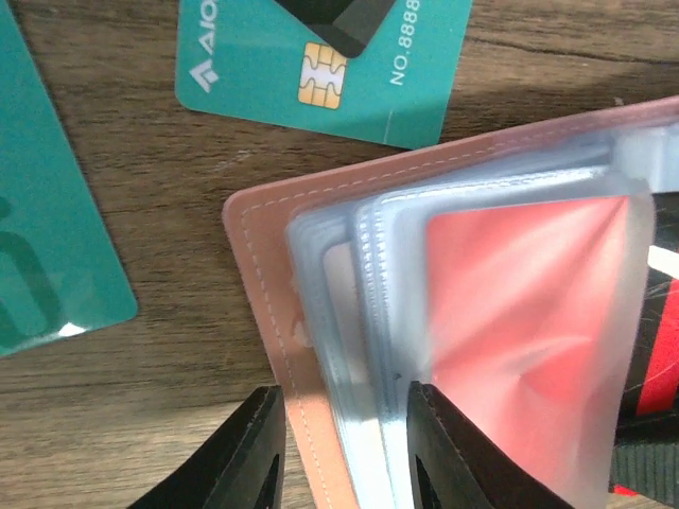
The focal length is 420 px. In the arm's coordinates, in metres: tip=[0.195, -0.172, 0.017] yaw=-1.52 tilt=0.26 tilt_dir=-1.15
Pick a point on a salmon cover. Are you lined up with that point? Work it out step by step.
Salmon cover: pixel (266, 277)
Spot straight below the gripper: (343, 401)
Error right in the image ≈ -0.015 m
Error up in the image ≈ 0.031 m
Image right, in the arm's axes = (cos(yaw), sin(yaw)) = (cos(-1.52), sin(-1.52)) = (0.051, -0.999)
Image up, in the arm's axes = (-sin(yaw), cos(yaw)) = (0.999, 0.051)
Move = error right × image right + error up × image up = -0.015 × (0.051, -0.999) + 0.031 × (0.999, 0.051) = (0.030, 0.017) m
Target = tip + move = (0.195, -0.172) + (0.030, 0.017) = (0.225, -0.155) m
Distance to move = √(0.030² + 0.017²) = 0.034 m
Lined up (within 0.02 m)? 0.034 ≥ 0.02, so no
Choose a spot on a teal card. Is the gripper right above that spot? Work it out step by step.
Teal card: pixel (318, 64)
Spot straight below the gripper: (343, 401)
Error right in the image ≈ -0.002 m
Error up in the image ≈ 0.073 m
Image right, in the arm's axes = (cos(yaw), sin(yaw)) = (cos(-1.52), sin(-1.52)) = (0.051, -0.999)
Image up, in the arm's axes = (-sin(yaw), cos(yaw)) = (0.999, 0.051)
Move = error right × image right + error up × image up = -0.002 × (0.051, -0.999) + 0.073 × (0.999, 0.051) = (0.073, 0.006) m
Target = tip + move = (0.195, -0.172) + (0.073, 0.006) = (0.268, -0.166) m
Distance to move = √(0.073² + 0.006²) = 0.073 m
Lined up (within 0.02 m)? 0.073 ≥ 0.02, so no
